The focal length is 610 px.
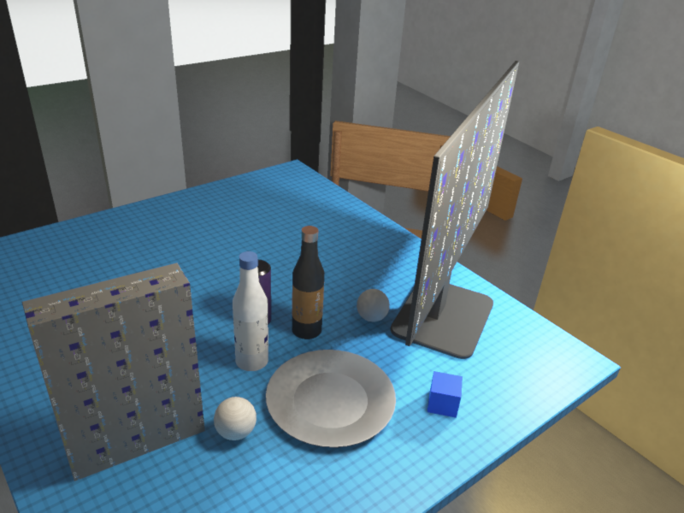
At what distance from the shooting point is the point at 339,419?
3.322ft

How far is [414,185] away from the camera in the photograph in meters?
2.208

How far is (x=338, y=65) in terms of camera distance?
7.021ft

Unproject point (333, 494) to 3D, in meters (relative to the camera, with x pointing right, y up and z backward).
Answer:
(-0.012, -0.353, -0.898)

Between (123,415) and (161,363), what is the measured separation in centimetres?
9.7

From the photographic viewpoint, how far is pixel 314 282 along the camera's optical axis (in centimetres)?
110.7

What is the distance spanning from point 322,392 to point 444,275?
30.1cm

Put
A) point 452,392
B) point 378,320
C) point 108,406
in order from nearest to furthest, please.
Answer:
point 108,406, point 452,392, point 378,320

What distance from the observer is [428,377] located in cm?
111.2

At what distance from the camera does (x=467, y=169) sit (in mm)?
1008

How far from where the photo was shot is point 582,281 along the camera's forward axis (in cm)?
202.8

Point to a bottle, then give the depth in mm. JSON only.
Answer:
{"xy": [250, 316], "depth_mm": 1029}

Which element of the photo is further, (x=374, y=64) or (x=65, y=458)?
(x=374, y=64)

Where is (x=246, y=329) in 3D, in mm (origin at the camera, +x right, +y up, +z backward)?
(-165, -126, -1045)

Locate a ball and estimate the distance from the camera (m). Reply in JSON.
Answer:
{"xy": [234, 418], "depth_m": 0.932}

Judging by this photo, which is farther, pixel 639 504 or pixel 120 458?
pixel 639 504

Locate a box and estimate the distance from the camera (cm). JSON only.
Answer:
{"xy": [119, 366], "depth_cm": 82.6}

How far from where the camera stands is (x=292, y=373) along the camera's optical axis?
108.6 cm

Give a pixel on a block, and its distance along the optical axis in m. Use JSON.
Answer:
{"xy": [445, 394], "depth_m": 1.011}

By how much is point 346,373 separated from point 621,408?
137.9cm

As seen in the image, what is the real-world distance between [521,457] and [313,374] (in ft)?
4.004
